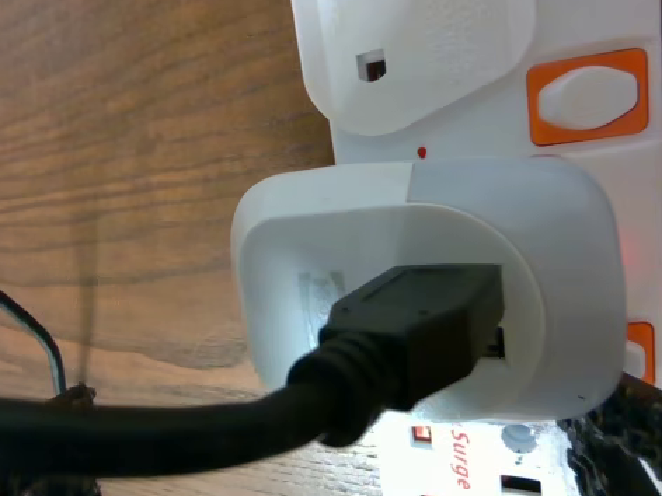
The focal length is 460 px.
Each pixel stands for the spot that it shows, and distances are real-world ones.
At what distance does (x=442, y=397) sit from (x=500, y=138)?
0.05 metres

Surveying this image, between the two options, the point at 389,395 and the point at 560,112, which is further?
the point at 560,112

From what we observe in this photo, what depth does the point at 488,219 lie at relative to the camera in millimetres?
65

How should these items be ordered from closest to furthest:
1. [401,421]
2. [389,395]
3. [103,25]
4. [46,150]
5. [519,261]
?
[389,395] < [519,261] < [401,421] < [103,25] < [46,150]

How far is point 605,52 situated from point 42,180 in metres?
0.20

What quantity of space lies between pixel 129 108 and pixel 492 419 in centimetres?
15.0

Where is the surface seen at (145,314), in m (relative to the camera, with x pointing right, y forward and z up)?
(-0.074, 0.178, -0.027)

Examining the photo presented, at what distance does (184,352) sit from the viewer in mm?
174

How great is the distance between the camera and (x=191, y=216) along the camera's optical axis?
6.21 inches

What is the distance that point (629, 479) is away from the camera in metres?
0.07

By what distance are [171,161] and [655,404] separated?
5.70 inches

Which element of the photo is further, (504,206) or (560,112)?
(560,112)

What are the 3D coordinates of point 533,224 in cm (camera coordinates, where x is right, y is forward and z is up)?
(2.8, 6.4, 0.3)

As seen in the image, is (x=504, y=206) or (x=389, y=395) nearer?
(x=389, y=395)

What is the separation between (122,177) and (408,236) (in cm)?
13.5

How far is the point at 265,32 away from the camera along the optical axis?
131mm

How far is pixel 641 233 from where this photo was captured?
9.1 centimetres

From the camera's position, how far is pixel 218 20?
0.447ft

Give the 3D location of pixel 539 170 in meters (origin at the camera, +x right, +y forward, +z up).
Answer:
(0.031, 0.070, 0.012)

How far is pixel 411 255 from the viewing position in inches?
2.68

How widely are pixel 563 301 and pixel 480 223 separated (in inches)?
0.61

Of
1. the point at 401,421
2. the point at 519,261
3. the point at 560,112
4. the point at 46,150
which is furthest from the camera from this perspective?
the point at 46,150

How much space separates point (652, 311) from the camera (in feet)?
0.31
